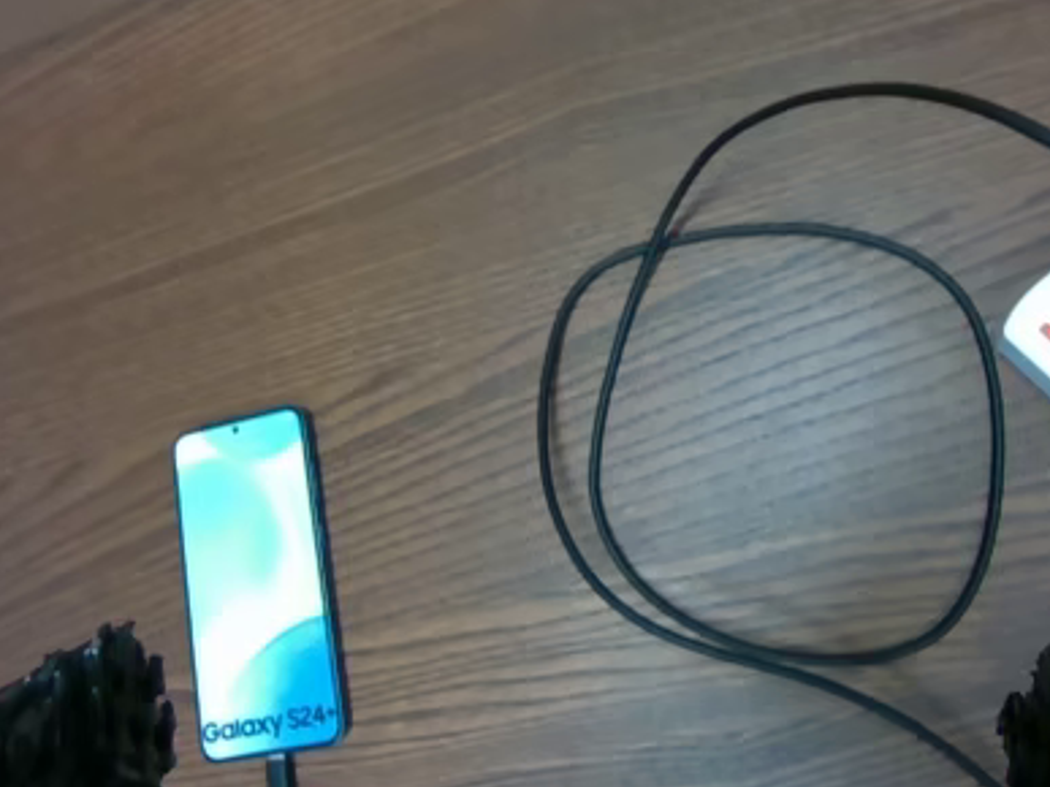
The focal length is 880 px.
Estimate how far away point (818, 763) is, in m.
0.357
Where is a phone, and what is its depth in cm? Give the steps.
Location: (248, 487)
Opposite edges: (237, 418), (277, 750)
Size in pixels = sqrt((277 - 237)^2 + (750 - 418)^2) = 334 px
True size ≈ 15.7 cm
Distance from the camera = focal length * true size / size in pixels = 880 * 15.7 / 334 = 41.4 cm
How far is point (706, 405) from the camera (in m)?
0.392
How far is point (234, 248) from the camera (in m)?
0.464
